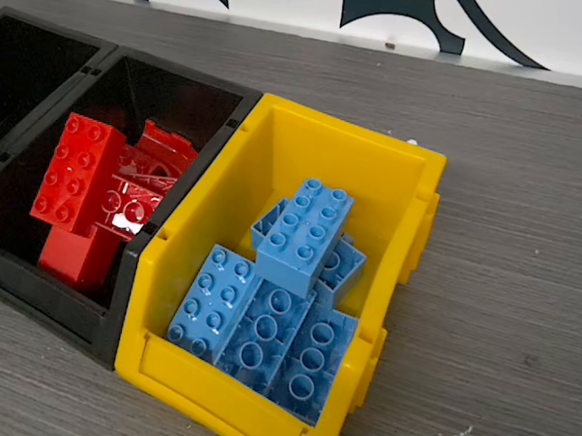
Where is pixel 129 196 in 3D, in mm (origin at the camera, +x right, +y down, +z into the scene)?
(-104, -13, 350)

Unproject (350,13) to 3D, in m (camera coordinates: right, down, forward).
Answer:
(0.057, -0.194, 0.575)

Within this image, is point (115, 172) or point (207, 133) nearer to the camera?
point (115, 172)

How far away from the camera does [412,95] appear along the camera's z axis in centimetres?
50.0

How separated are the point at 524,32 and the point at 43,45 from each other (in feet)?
1.396

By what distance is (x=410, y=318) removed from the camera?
0.366 meters

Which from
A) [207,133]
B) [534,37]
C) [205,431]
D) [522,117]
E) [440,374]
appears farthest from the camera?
[534,37]

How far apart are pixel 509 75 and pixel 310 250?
0.305 m

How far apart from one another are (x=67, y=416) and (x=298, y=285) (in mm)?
151

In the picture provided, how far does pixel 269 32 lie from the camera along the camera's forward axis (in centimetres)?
55.4

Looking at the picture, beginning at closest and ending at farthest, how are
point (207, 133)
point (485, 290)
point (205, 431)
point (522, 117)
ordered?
point (205, 431), point (485, 290), point (207, 133), point (522, 117)

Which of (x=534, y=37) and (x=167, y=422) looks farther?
(x=534, y=37)

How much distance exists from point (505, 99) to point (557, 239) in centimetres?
13.9

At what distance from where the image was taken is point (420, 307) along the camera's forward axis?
1.216 ft

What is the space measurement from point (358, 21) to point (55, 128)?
34.1 centimetres

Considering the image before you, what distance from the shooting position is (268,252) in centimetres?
30.4

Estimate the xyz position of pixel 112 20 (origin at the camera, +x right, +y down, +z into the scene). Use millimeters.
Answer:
(-189, -195, 571)

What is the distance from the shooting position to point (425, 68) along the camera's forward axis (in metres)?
0.522

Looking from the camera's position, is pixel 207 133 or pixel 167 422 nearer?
pixel 167 422

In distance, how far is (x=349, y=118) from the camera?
0.481m

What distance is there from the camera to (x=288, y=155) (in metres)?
0.384

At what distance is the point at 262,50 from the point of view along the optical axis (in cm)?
53.8

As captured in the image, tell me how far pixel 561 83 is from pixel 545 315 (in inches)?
10.07
